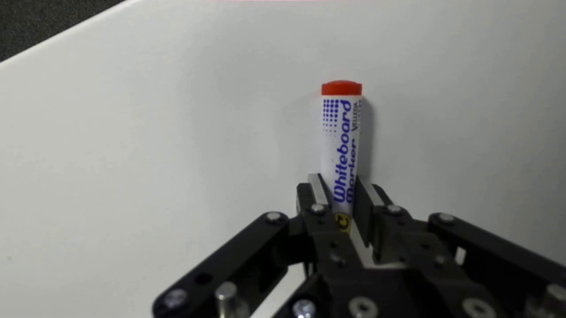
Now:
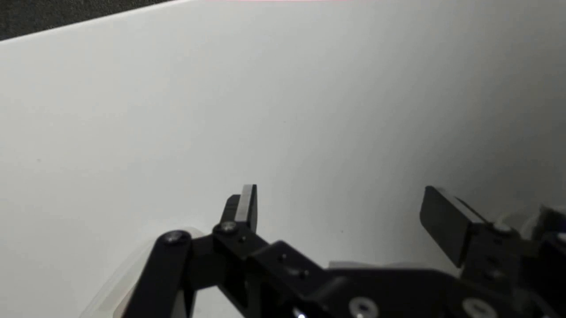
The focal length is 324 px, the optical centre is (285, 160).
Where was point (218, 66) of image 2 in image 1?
[242, 76]
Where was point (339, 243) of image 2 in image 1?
hidden
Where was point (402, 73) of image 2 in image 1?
[532, 25]
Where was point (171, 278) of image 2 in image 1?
on the gripper
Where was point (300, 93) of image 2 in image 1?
[374, 90]
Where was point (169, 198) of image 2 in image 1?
hidden
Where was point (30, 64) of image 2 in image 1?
out of view
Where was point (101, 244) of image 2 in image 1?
out of view
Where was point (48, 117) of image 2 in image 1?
[14, 198]
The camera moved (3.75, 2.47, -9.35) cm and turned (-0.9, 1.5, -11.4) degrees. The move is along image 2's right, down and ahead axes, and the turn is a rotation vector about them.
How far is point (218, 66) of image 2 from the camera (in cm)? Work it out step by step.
In image 1: (242, 76)
Lens distortion: small
Without the rotation = (242, 76) rotated by (0.9, -1.5, 11.4) degrees = (251, 63)
Shift in x = 251 - 218 = 33 px
Pixels from centre = 251 - 285 = -34 px
Depth = (focal length · move right - pixels from centre · move ahead) / shift = (324 · 3.75 - (-34) · (-9.35)) / 33 = (1215 - 317.9) / 33 = 897.1 / 33 = 27.2 cm
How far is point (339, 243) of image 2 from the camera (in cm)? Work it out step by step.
In image 1: hidden, so can't triangulate
Depth ≈ 29.1 cm
